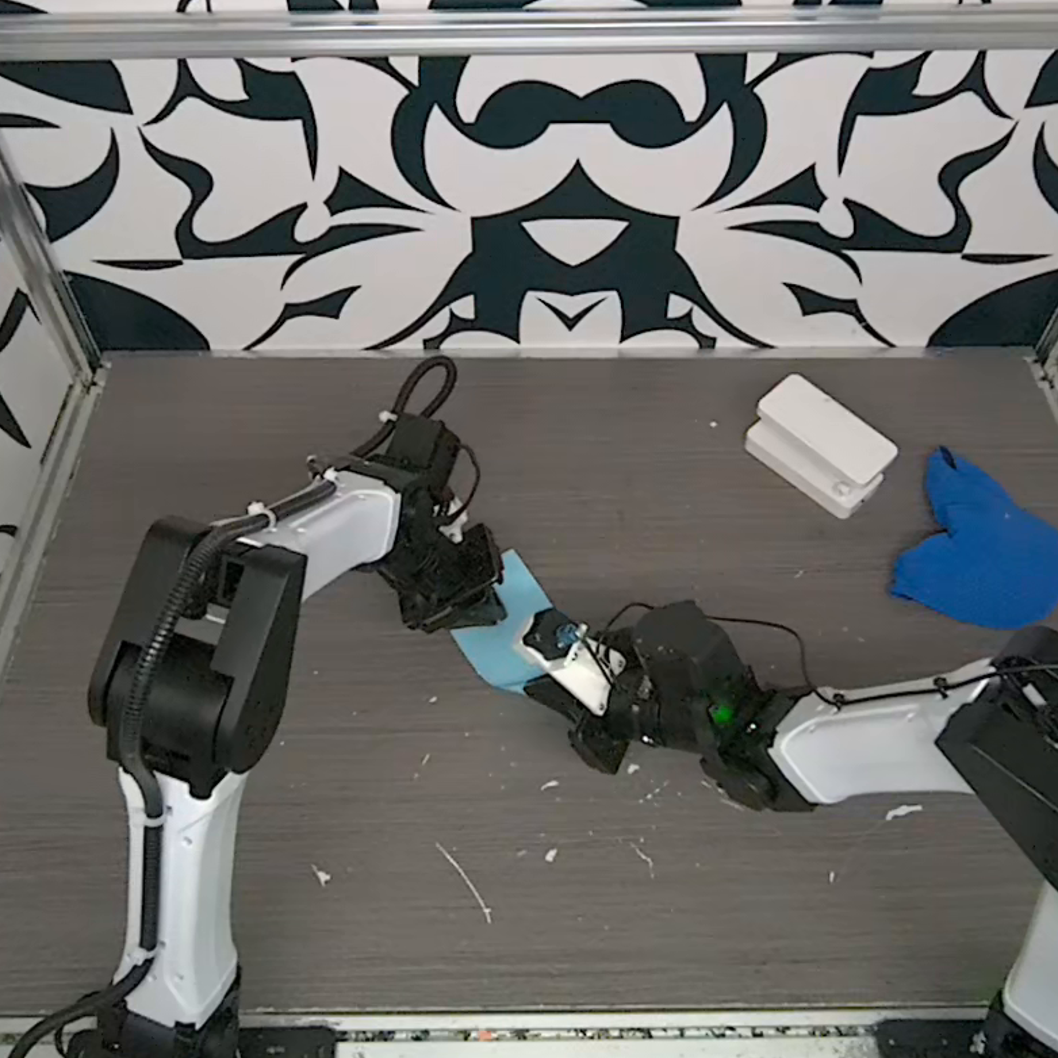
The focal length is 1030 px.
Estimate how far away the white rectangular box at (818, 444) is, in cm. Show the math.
Physical span ≈ 15.8 cm
Edges: (754, 402), (881, 487)
Span in pixels = √((881 - 754)² + (487 - 402)²) = 153 px
Distance = focal length · physical span / span in pixels = 1030 · 15.8 / 153 = 106.4 cm
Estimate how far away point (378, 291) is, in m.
1.228
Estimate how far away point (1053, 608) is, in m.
1.008
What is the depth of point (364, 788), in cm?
91.0
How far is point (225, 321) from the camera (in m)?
1.257
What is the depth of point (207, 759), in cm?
55.6
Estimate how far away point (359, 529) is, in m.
0.716
